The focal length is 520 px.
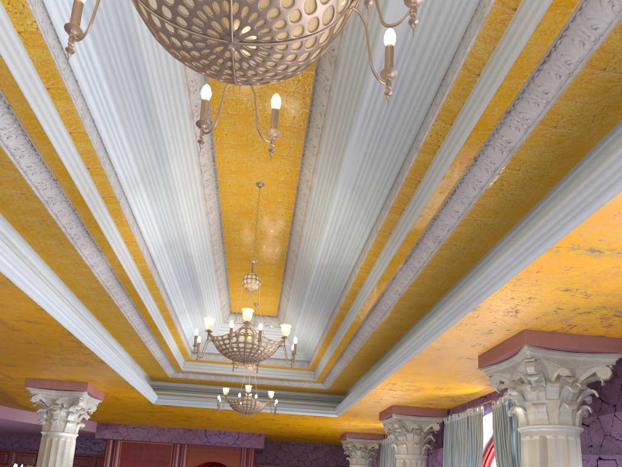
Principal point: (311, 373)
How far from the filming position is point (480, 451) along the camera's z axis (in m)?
7.99

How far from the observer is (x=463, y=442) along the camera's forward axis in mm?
8687

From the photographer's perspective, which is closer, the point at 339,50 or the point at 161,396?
the point at 339,50

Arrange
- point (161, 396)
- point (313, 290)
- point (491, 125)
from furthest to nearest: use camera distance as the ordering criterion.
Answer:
point (161, 396) → point (313, 290) → point (491, 125)

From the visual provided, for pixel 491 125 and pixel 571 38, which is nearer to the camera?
pixel 571 38

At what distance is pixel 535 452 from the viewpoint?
204 inches

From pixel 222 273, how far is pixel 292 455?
1106cm

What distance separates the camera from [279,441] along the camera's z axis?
18.2m

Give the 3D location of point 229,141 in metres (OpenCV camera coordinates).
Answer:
(-0.80, -2.30, 5.16)

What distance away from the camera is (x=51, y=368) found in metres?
8.10

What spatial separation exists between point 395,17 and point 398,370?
4.36 metres

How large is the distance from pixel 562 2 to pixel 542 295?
7.18 feet

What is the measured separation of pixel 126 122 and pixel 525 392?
4.47m

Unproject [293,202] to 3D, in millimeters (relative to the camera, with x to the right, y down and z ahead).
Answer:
(-206, -2034, 6183)

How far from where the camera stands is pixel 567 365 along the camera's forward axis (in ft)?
16.9

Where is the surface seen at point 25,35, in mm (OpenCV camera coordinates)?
(-1654, -1958, 3017)

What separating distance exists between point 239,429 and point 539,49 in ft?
43.8

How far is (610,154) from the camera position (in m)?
2.71

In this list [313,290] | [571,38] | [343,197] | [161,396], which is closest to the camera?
[571,38]

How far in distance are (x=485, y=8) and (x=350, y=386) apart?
334 inches

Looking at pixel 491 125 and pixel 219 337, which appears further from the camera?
pixel 219 337

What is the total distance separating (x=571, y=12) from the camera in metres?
2.47

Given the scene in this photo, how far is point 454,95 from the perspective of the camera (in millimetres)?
3303
